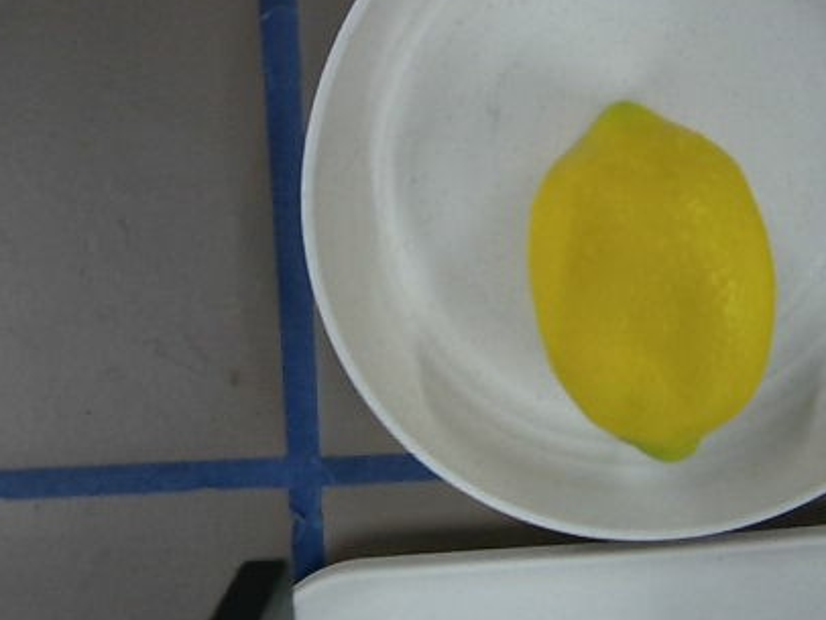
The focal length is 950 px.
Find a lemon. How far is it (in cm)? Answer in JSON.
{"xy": [652, 275], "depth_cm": 22.7}
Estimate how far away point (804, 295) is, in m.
0.28
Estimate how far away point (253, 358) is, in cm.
27.6
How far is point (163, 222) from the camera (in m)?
0.26
